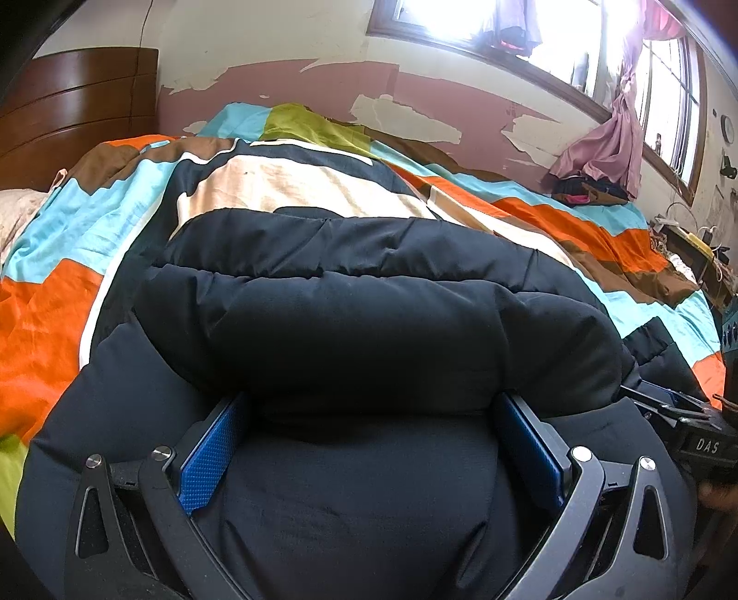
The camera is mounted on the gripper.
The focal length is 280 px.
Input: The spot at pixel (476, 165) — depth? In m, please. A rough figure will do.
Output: 0.86m
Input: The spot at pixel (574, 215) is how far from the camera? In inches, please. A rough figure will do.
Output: 23in
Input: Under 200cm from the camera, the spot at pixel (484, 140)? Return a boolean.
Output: true
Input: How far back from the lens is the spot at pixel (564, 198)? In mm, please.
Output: 712mm
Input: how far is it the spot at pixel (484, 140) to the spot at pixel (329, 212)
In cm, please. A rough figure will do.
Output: 85cm
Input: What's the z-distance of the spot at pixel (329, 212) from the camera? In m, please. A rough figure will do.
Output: 0.26m
